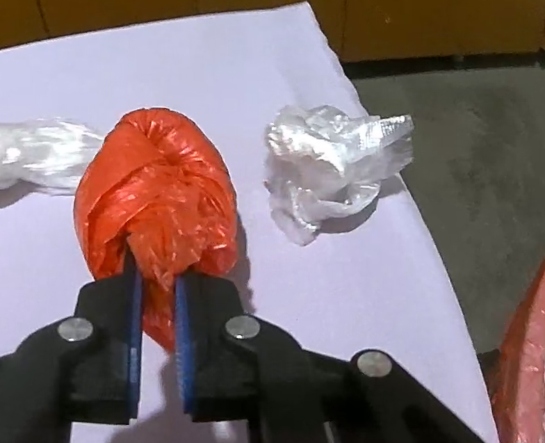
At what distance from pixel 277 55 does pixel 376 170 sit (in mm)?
161

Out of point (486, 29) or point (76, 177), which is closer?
point (76, 177)

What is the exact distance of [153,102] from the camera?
0.275 meters

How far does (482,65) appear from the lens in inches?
49.42

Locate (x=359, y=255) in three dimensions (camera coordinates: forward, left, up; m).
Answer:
(0.194, -0.040, -0.016)

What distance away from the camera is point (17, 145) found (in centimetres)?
20.0

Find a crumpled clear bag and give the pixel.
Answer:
[334,161]

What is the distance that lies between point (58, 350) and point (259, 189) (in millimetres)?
165

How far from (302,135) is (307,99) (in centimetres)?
9.7

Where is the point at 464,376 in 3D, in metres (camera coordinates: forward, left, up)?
(0.151, -0.079, -0.063)

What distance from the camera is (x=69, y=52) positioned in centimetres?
32.6

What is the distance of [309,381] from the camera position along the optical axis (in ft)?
0.238

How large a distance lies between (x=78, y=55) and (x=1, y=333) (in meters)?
0.259

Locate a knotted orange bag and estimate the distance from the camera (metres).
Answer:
(156,196), 0.116 metres

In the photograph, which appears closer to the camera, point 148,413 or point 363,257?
point 148,413

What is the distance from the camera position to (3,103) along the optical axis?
0.910ft

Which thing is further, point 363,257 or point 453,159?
point 453,159

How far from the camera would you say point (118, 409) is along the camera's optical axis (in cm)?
6.6

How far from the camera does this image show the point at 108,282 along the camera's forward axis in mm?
92
